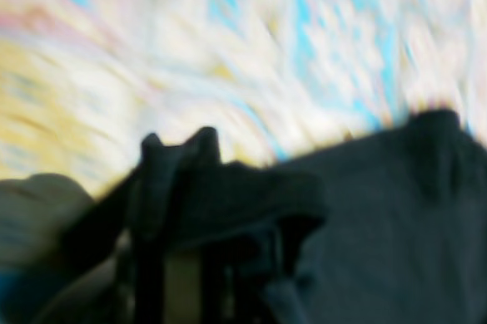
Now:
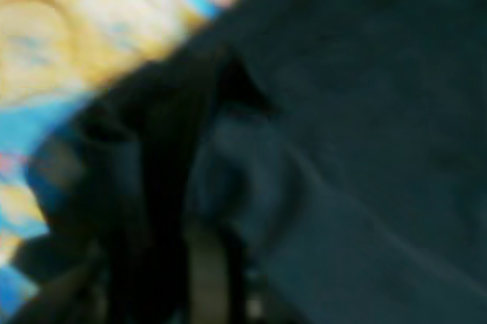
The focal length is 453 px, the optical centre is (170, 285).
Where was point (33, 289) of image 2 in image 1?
out of view
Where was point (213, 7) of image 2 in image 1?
hidden
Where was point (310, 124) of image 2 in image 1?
out of view
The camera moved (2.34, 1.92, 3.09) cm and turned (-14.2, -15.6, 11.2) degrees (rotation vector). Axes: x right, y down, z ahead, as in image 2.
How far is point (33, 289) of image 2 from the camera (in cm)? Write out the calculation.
Match in image 1: out of view, so can't triangulate
Depth ≈ 14.9 cm
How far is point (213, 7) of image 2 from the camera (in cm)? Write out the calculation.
Match in image 1: hidden, so can't triangulate
Depth ≈ 15.2 cm
